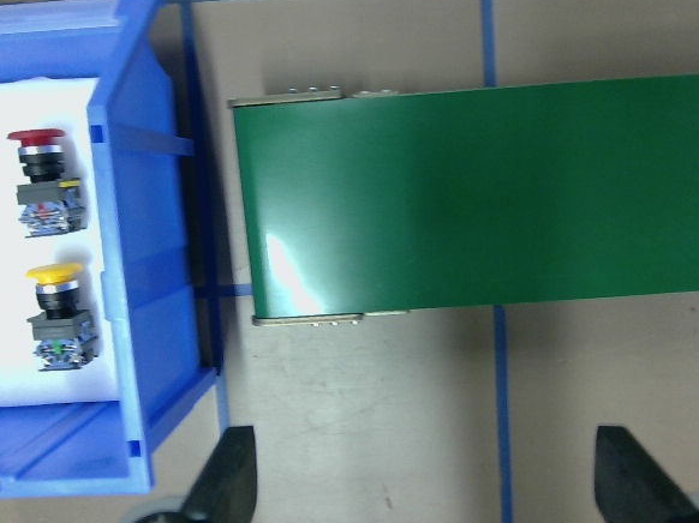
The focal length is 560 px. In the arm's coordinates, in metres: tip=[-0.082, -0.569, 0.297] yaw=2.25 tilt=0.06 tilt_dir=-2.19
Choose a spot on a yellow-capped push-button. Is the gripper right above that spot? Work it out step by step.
Yellow-capped push-button: at (54, 274)
Where the gripper would land: (413, 299)
Gap right in the image ≈ -0.263 m
Gap up in the image ≈ 0.022 m
Image right, in the arm's axes = (cos(yaw), sin(yaw)) = (cos(2.25), sin(2.25)) = (-0.628, 0.778)
Image up, in the arm's axes = (-sin(yaw), cos(yaw)) = (-0.778, -0.628)
Move = gap right × image right + gap up × image up = -0.263 × (-0.628, 0.778) + 0.022 × (-0.778, -0.628) = (0.148, -0.218) m
New position = tip + move = (-0.082, -0.569) + (0.148, -0.218) = (0.066, -0.787) m
Distance to move = √(0.148² + (-0.218)²) = 0.263 m
Lined up (within 0.02 m)? 0.263 ≥ 0.02, so no
